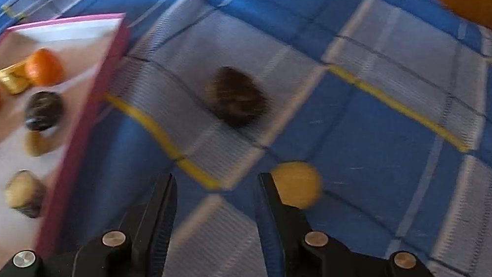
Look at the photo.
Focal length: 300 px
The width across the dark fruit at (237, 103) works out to 4.9 centimetres.
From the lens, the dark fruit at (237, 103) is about 22.7 centimetres away.
